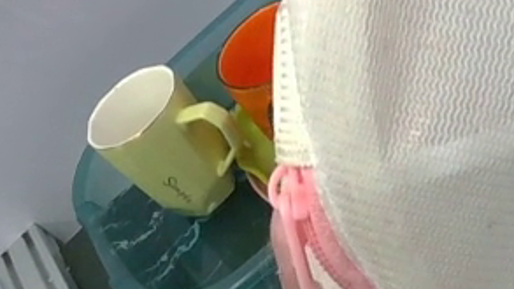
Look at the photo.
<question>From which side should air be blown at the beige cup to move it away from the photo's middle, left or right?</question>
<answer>right</answer>
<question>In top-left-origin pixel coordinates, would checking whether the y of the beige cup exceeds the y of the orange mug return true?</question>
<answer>yes</answer>
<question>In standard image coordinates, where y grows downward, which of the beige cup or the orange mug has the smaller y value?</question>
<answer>the orange mug</answer>
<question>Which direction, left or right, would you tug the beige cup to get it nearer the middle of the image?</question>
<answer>right</answer>
